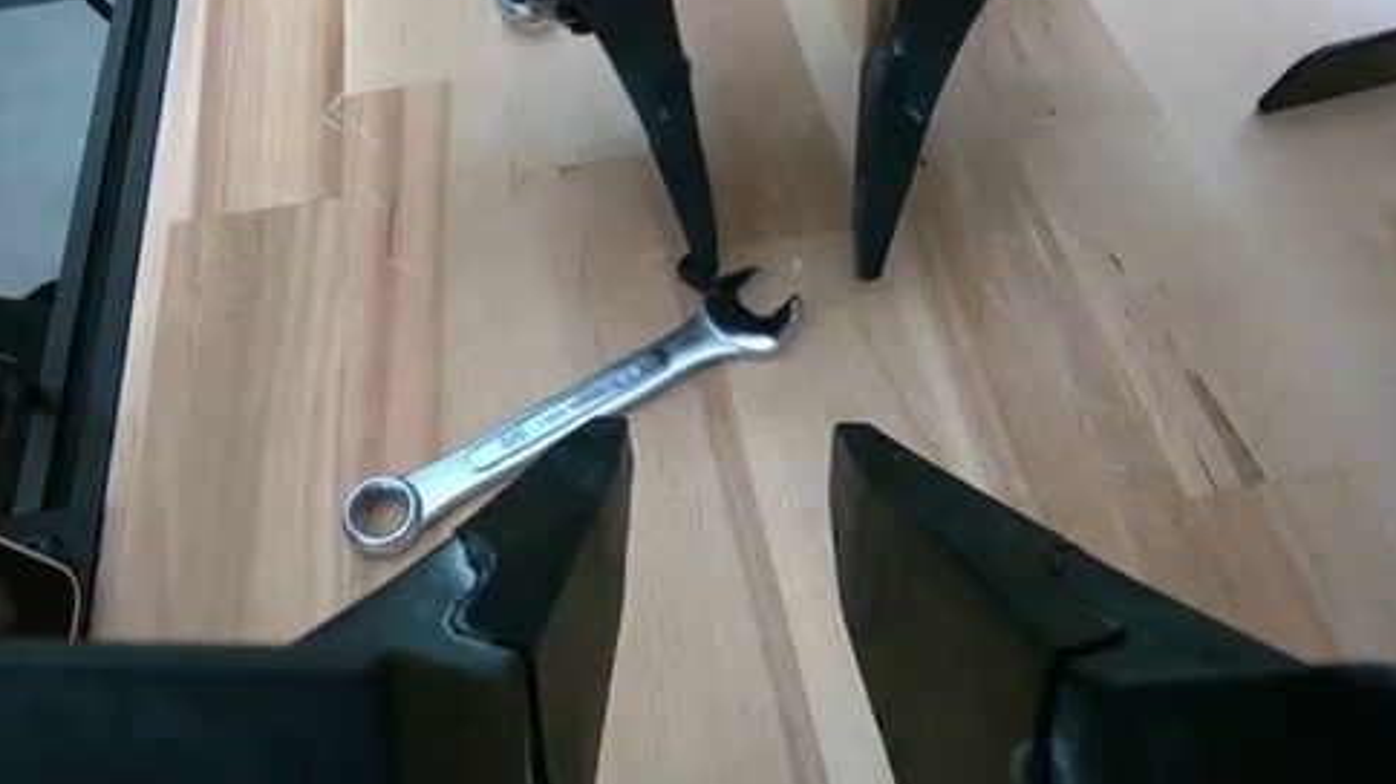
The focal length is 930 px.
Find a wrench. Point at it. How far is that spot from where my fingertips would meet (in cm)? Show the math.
Where the fingertips would meet: at (735, 451), depth ≈ 10.9 cm
Wrench: at (728, 332), depth ≈ 21.4 cm
Ahead = object depth - fingertip depth = 21.4 - 10.9 = 10.5 cm
Right of the fingertips ≈ 0.8 cm
Down from the fingertips ≈ -0.9 cm
Straight-line distance = √(ahead² + right² + down²) = √(10.5² + 0.8² + (-0.9)²) = 10.6 cm
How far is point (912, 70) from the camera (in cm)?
20.4
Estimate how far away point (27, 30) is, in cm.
137.0
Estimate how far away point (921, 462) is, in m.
0.09
